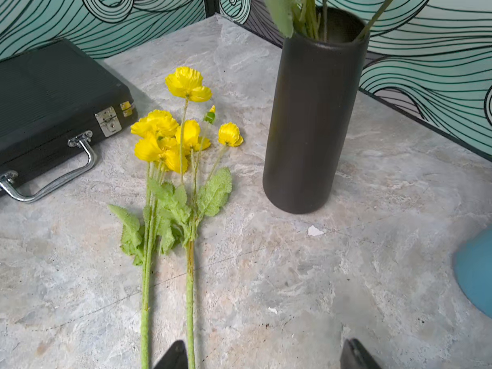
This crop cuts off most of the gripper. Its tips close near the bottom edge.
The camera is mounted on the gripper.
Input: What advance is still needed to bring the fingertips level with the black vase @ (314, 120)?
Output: 214 millimeters
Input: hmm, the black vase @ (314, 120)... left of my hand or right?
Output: right
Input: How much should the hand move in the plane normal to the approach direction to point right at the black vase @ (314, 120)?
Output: right by 53 millimeters / up by 34 millimeters
